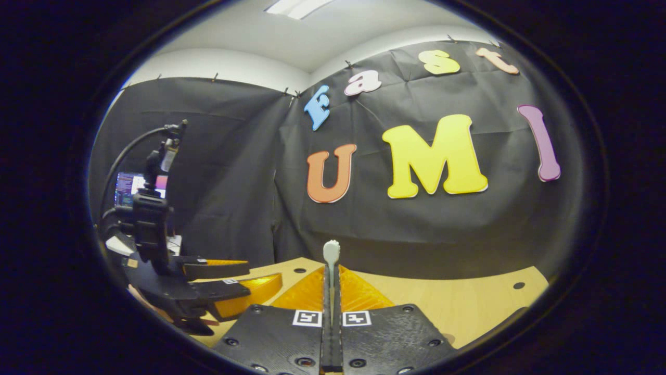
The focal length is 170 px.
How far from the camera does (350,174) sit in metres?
0.744

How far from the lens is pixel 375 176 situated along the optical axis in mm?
652

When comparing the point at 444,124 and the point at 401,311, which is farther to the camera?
the point at 444,124

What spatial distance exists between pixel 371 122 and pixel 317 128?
0.407 meters

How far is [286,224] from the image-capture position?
1020mm

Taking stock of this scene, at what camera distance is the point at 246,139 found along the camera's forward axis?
104.0 centimetres

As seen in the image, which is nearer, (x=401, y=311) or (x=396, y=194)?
(x=401, y=311)

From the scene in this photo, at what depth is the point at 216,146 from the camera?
34.84 inches

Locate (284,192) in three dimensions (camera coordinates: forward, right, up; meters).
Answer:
(1.050, -0.328, 0.001)

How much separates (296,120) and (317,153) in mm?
496

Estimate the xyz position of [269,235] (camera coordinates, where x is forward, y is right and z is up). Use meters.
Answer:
(1.046, -0.449, -0.335)

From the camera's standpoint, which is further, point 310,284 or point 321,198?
point 321,198

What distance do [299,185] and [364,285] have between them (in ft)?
3.044

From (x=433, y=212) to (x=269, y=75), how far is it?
231.9 cm

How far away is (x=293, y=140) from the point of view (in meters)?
1.124

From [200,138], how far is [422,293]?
1.500m

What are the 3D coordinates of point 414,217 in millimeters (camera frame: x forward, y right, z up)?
(505, 266, -94)

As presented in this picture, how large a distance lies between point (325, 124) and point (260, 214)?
0.784 m

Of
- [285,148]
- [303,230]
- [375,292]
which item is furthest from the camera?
[285,148]

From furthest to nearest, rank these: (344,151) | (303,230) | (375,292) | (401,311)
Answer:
(303,230) → (344,151) → (375,292) → (401,311)

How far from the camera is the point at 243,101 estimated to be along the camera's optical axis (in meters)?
1.017

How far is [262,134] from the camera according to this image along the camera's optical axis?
112.3cm

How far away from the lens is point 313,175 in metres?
0.916
